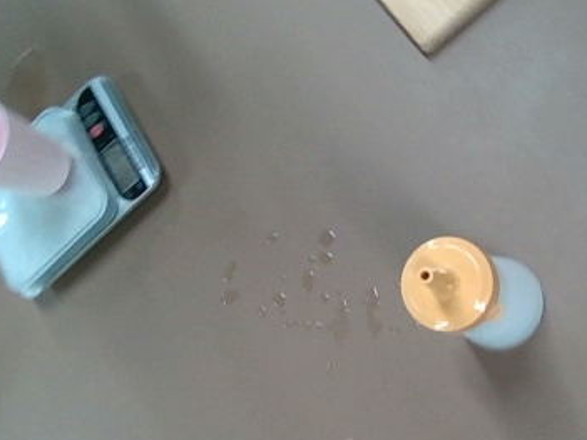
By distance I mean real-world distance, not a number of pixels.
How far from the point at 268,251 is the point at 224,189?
0.078m

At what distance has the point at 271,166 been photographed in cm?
61.1

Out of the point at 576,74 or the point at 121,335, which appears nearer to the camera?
the point at 576,74

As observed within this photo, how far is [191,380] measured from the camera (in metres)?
0.608

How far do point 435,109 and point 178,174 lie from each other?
0.262 m

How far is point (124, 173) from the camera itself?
0.662 metres

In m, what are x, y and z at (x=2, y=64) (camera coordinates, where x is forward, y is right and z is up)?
(0.808, -0.328, 0.175)

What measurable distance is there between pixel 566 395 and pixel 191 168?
40.3 cm

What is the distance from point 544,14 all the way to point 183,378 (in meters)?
0.450

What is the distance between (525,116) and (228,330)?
320 mm

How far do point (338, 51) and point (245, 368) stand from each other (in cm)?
29.9

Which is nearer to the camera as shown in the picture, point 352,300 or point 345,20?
point 352,300

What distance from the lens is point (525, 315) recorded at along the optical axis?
0.431 m

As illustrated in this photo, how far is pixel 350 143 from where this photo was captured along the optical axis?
57.8cm

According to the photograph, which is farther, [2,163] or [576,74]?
[2,163]

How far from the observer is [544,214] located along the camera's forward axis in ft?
1.593

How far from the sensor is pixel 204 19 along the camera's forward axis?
0.681 meters

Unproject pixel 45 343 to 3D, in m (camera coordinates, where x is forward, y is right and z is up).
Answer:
(0.699, -0.253, -0.130)

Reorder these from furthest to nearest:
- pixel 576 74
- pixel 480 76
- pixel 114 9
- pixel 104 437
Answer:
pixel 114 9 → pixel 104 437 → pixel 480 76 → pixel 576 74

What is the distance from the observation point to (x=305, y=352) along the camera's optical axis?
55.9cm

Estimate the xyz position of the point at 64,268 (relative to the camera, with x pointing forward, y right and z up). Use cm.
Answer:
(68.0, -22.6, -5.0)

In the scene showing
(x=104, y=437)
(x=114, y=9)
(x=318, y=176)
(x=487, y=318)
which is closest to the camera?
(x=487, y=318)

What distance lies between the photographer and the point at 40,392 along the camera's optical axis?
0.690 metres
